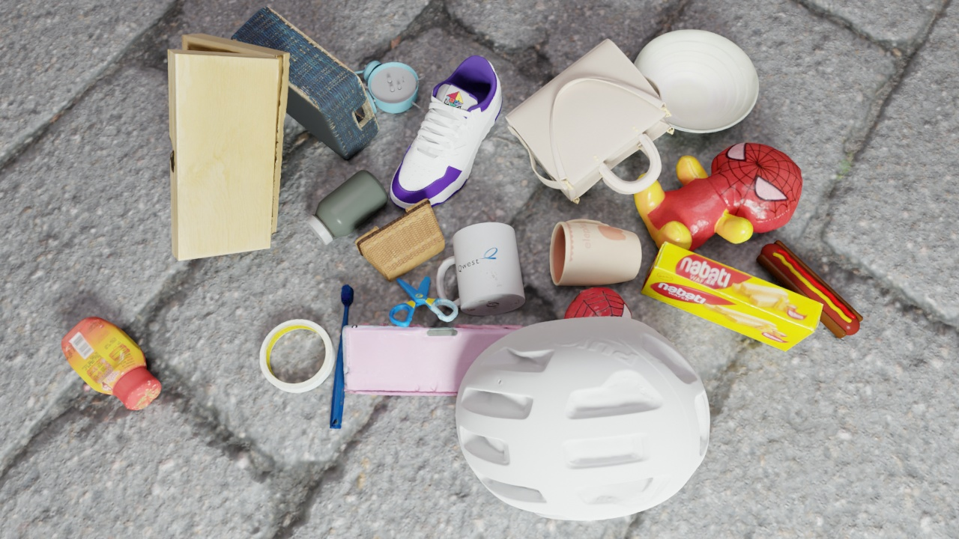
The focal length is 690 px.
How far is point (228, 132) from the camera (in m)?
0.80
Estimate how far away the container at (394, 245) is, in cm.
92.0
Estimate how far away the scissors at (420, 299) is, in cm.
87.7
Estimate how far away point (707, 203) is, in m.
0.86
